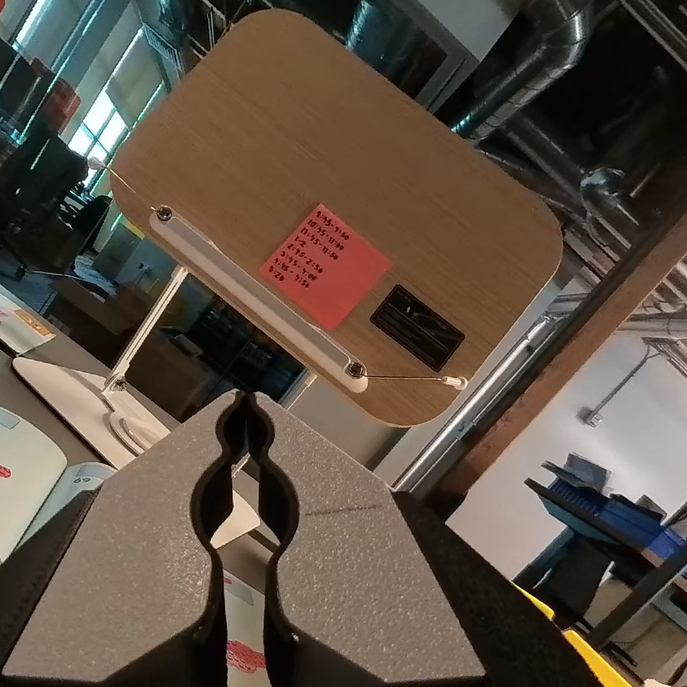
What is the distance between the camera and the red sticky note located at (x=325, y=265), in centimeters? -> 43.9 cm.
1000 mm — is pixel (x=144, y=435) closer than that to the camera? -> Yes.
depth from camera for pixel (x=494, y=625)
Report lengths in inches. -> 2.7 in.
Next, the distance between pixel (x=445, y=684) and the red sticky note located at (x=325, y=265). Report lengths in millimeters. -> 393 mm.
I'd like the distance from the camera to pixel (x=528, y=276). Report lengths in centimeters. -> 47.5 cm.
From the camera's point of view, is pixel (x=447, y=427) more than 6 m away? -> No.
